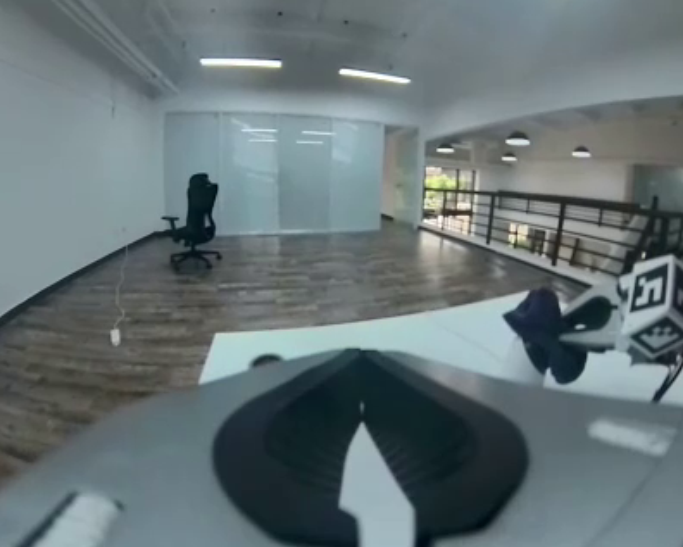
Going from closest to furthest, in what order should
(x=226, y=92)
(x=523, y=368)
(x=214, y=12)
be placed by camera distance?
1. (x=523, y=368)
2. (x=214, y=12)
3. (x=226, y=92)

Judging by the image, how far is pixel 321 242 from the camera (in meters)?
4.04

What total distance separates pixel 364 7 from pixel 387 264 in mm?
3500

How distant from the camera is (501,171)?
4.53m

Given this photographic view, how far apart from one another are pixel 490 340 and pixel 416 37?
14.888 feet

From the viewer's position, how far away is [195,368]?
1400 millimetres

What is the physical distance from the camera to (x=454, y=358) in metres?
0.45

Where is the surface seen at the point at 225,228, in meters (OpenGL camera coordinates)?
(-2.015, 0.730, -4.236)

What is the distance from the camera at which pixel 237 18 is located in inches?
95.80

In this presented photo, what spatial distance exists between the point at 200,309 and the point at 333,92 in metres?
4.14

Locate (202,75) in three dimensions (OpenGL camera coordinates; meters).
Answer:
(-2.398, 3.217, -3.273)

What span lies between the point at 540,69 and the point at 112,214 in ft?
18.51

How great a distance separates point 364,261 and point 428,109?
3534 millimetres

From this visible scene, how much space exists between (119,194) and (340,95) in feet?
12.74

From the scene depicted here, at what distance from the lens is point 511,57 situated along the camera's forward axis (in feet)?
7.50

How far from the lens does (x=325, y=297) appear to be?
230.8 cm

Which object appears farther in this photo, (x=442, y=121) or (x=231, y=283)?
(x=442, y=121)

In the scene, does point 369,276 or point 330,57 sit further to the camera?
point 330,57

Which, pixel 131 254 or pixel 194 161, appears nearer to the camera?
pixel 131 254

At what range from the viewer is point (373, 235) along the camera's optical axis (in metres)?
4.54

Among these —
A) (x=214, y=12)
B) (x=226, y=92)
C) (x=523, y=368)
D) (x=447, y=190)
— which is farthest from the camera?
(x=447, y=190)

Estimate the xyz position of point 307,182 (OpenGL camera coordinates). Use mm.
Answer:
(-604, 1599, -4348)

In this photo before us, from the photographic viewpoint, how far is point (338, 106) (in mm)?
4030
